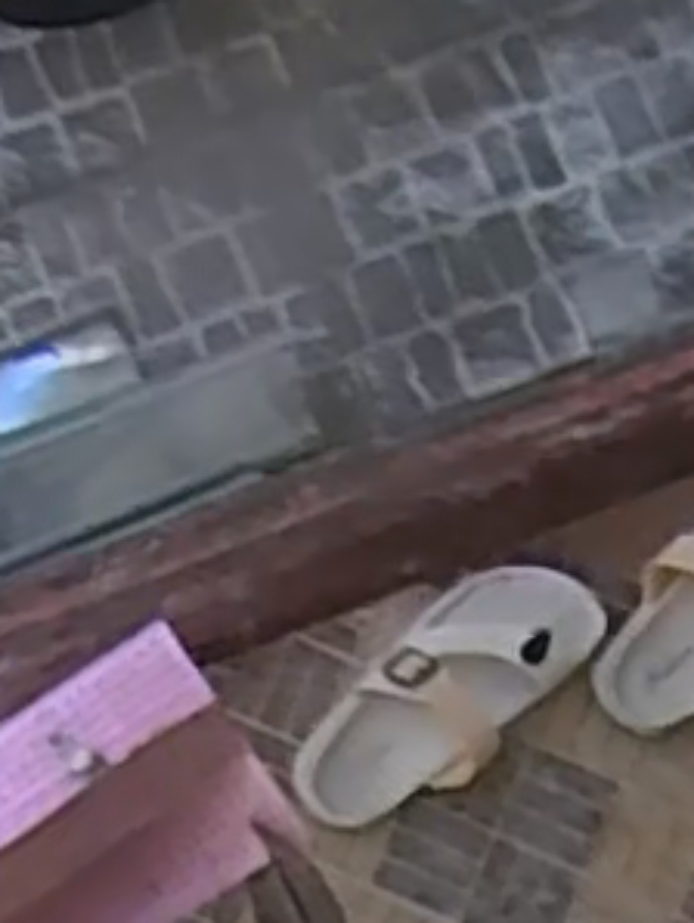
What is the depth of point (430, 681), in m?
1.227
